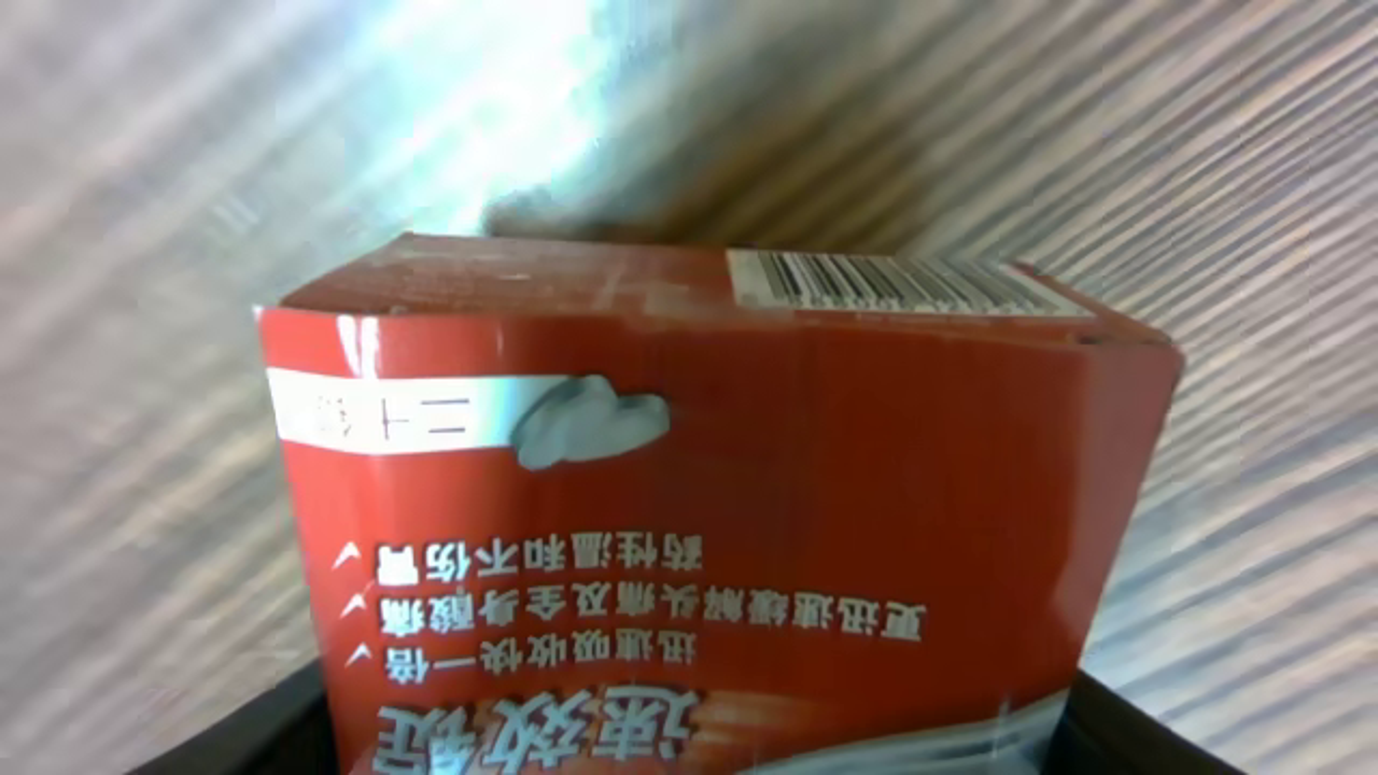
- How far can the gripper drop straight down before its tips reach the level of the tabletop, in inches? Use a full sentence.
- The tool tip's height over the tabletop is 0.8 in.
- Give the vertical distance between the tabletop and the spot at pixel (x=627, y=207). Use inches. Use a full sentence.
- The spot at pixel (x=627, y=207) is 0.0 in above the tabletop.
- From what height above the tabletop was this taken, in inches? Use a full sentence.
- The camera is 3.8 in above the tabletop.
